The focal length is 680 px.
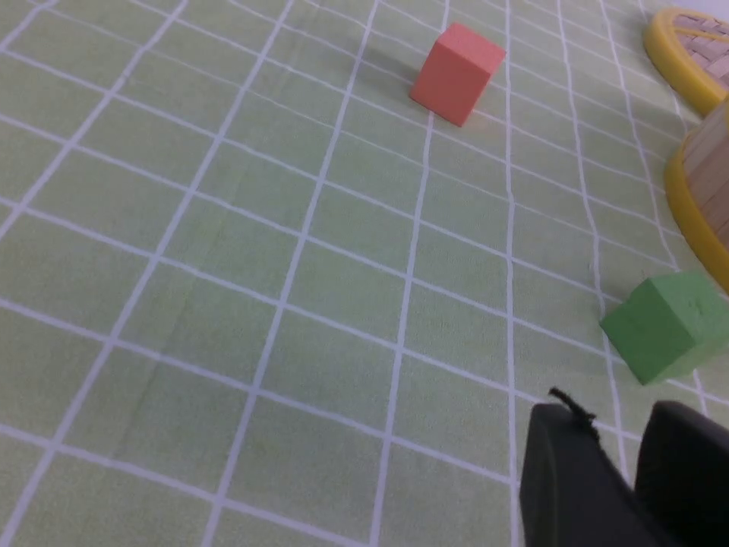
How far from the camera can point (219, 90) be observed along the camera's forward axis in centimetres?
34.8

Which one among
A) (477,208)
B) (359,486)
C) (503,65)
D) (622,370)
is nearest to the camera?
(359,486)

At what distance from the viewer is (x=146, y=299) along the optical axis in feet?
0.819

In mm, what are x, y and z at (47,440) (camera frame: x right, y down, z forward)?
(-95, 50, 203)

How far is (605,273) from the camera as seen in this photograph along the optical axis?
1.205 ft

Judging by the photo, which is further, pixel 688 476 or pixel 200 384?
pixel 200 384

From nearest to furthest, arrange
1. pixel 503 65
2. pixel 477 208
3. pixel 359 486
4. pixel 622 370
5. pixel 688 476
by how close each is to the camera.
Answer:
pixel 688 476 < pixel 359 486 < pixel 622 370 < pixel 477 208 < pixel 503 65

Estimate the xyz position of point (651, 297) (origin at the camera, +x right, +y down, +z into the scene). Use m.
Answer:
(0.127, 0.011, 0.307)

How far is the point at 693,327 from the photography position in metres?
0.296

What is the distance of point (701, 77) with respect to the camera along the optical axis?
54.8 cm

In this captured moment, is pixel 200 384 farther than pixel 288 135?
No

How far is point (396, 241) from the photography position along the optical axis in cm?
32.2

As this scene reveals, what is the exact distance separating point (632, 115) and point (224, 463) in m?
0.423

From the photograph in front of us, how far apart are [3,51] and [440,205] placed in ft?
0.712

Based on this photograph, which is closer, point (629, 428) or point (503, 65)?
point (629, 428)

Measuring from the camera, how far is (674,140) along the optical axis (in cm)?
51.1

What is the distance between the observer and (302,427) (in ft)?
0.785

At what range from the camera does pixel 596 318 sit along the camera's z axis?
340 mm

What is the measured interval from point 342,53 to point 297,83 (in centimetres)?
5.6

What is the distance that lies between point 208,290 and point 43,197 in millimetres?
73

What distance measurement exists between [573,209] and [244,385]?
0.239 m

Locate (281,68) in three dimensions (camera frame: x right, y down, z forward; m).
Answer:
(-0.046, -0.114, 0.382)

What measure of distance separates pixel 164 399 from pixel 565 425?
6.15 inches
